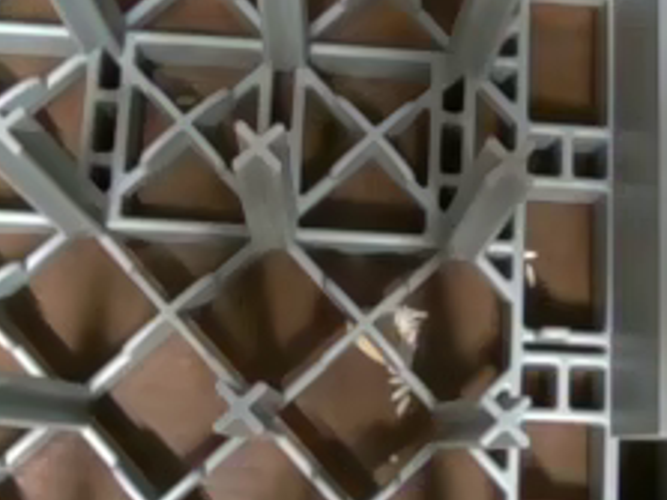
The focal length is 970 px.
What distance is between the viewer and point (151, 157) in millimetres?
277

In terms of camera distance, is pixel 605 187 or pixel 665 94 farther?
pixel 605 187

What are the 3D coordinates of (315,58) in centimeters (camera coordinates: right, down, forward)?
(-0.5, -5.6, 28.9)

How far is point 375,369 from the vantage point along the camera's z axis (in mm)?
283

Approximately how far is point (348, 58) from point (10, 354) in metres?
0.129

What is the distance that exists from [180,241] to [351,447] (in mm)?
77

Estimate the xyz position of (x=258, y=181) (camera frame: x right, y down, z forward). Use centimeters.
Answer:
(-1.6, -1.4, 21.0)

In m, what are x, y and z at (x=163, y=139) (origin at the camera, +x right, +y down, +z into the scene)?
(-0.047, -0.031, 0.276)

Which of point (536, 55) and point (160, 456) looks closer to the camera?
point (160, 456)

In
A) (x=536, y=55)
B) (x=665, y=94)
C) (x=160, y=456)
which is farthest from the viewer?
(x=536, y=55)

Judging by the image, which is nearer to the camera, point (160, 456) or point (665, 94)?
point (665, 94)

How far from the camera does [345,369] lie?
0.930ft

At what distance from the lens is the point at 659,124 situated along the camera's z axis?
0.820 ft

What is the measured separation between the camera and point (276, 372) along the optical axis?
11.13 inches

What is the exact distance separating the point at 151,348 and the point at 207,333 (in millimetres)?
19

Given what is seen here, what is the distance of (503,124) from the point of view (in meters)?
0.290

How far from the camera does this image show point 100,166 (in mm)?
283

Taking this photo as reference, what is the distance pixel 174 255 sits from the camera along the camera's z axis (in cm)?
28.4

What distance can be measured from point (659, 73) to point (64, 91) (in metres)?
0.169

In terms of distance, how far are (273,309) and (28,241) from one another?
7.3 cm

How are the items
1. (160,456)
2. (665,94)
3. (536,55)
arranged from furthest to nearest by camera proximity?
(536,55) > (160,456) > (665,94)

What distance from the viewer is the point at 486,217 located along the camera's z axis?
0.235m

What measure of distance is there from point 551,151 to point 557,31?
1.62 inches
